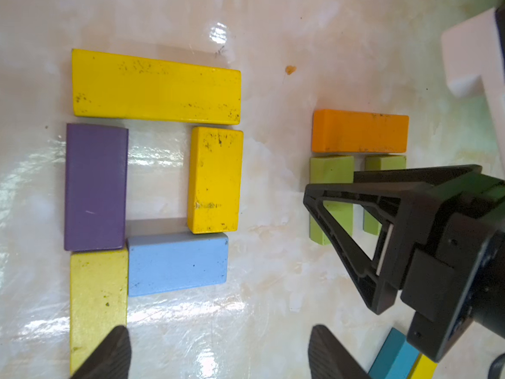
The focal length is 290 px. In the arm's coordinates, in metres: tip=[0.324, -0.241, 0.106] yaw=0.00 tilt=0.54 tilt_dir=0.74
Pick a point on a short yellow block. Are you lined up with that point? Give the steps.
Short yellow block: pixel (214, 185)
Going straight down, the gripper lands at: (168, 255)
Error right in the picture ≈ 0.029 m
Error up in the picture ≈ 0.037 m
Picture right, in the arm's axes = (cos(yaw), sin(yaw)) = (cos(0.00), sin(0.00)) = (1.000, 0.000)
Picture up, in the arm's axes = (-sin(yaw), cos(yaw)) = (0.000, 1.000)
Move = error right × picture right + error up × picture up = 0.029 × (1.000, 0.000) + 0.037 × (0.000, 1.000) = (0.029, 0.037) m
Target = tip + move = (0.324, -0.241) + (0.029, 0.037) = (0.353, -0.204) m
Distance to move = √(0.029² + 0.037²) = 0.047 m
Lined up (within 0.02 m)? 0.047 ≥ 0.02, so no
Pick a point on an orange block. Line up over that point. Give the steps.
Orange block: pixel (346, 131)
Going straight down, the gripper lands at: (168, 255)
Error right in the picture ≈ 0.131 m
Error up in the picture ≈ 0.067 m
Picture right, in the arm's axes = (cos(yaw), sin(yaw)) = (cos(0.00), sin(0.00)) = (1.000, 0.000)
Picture up, in the arm's axes = (-sin(yaw), cos(yaw)) = (0.000, 1.000)
Move = error right × picture right + error up × picture up = 0.131 × (1.000, 0.000) + 0.067 × (0.000, 1.000) = (0.131, 0.067) m
Target = tip + move = (0.324, -0.241) + (0.131, 0.067) = (0.455, -0.174) m
Distance to move = √(0.131² + 0.067²) = 0.147 m
Lined up to begin with (within 0.02 m)? 0.147 ≥ 0.02, so no
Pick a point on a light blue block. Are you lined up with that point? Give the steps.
Light blue block: pixel (182, 260)
Going straight down, the gripper lands at: (168, 255)
Error right in the picture ≈ 0.009 m
Error up in the picture ≈ -0.004 m
Picture right, in the arm's axes = (cos(yaw), sin(yaw)) = (cos(0.00), sin(0.00)) = (1.000, 0.000)
Picture up, in the arm's axes = (-sin(yaw), cos(yaw)) = (0.000, 1.000)
Move = error right × picture right + error up × picture up = 0.009 × (1.000, 0.000) + (-0.004) × (0.000, 1.000) = (0.009, -0.004) m
Target = tip + move = (0.324, -0.241) + (0.009, -0.004) = (0.333, -0.245) m
Distance to move = √(0.009² + (-0.004)²) = 0.010 m
Lined up (within 0.02 m)? 0.010 < 0.02, so yes
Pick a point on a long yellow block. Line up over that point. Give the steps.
Long yellow block: pixel (122, 86)
Going straight down, the gripper lands at: (168, 255)
Error right in the picture ≈ -0.021 m
Error up in the picture ≈ 0.087 m
Picture right, in the arm's axes = (cos(yaw), sin(yaw)) = (cos(0.00), sin(0.00)) = (1.000, 0.000)
Picture up, in the arm's axes = (-sin(yaw), cos(yaw)) = (0.000, 1.000)
Move = error right × picture right + error up × picture up = -0.021 × (1.000, 0.000) + 0.087 × (0.000, 1.000) = (-0.021, 0.087) m
Target = tip + move = (0.324, -0.241) + (-0.021, 0.087) = (0.303, -0.154) m
Distance to move = √((-0.021)² + 0.087²) = 0.089 m
Lined up to begin with (within 0.02 m)? 0.089 ≥ 0.02, so no
